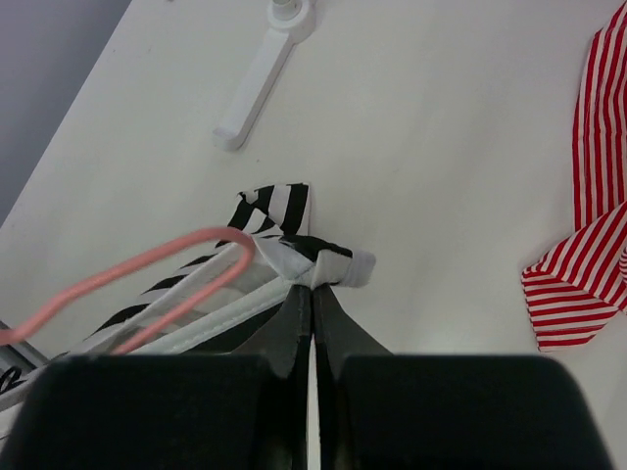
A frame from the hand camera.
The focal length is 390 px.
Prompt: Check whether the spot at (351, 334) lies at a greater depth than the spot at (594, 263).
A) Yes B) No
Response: B

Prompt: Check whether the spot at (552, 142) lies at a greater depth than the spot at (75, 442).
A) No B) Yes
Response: B

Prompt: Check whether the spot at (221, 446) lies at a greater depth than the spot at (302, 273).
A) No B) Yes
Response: A

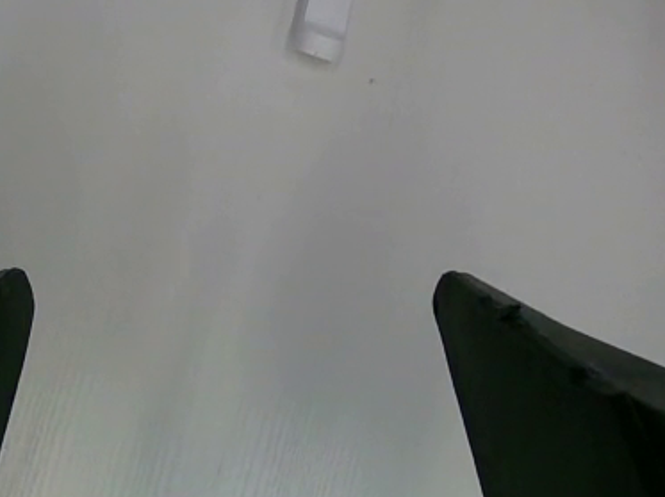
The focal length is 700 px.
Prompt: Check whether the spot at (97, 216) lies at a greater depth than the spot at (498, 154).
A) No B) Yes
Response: A

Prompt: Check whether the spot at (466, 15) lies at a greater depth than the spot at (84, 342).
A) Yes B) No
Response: A

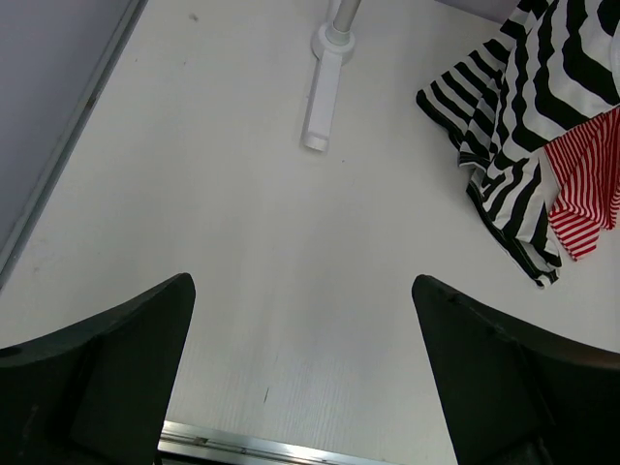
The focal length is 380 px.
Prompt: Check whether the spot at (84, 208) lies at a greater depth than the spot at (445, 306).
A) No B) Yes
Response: B

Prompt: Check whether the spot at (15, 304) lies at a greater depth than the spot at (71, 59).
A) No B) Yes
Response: A

